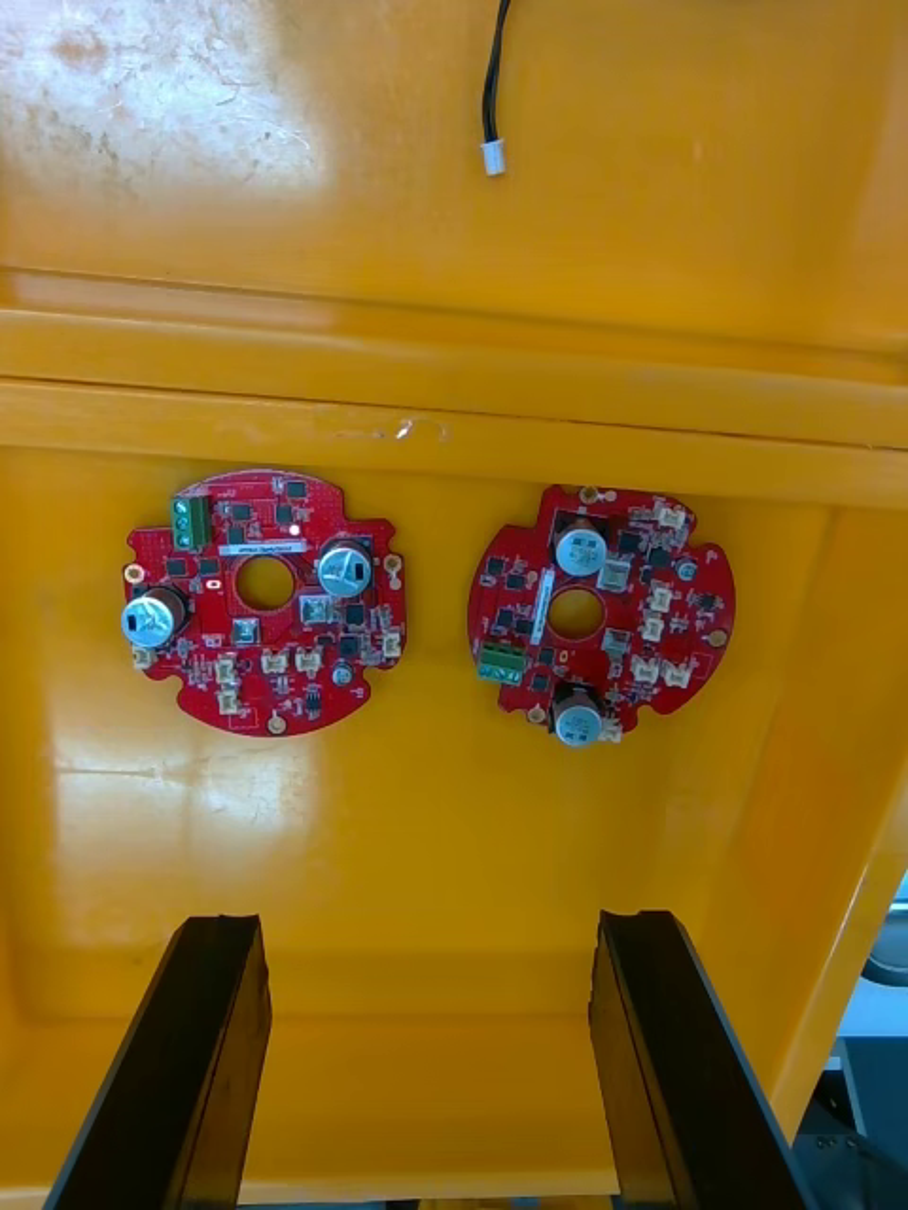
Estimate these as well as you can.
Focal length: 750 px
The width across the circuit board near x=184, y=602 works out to 9 centimetres.
